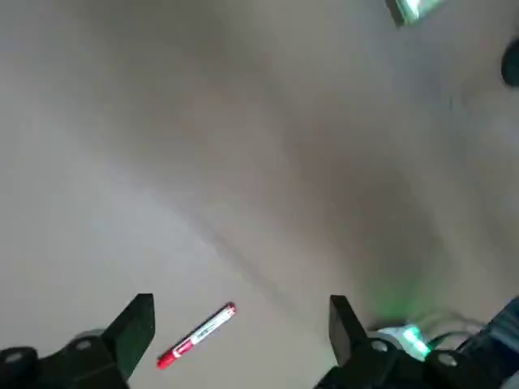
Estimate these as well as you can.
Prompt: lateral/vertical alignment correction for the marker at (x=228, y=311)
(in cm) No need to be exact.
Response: 5 centimetres to the left and 16 centimetres down to line up with the marker.

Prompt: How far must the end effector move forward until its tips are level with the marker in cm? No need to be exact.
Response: That'd be 31 centimetres.

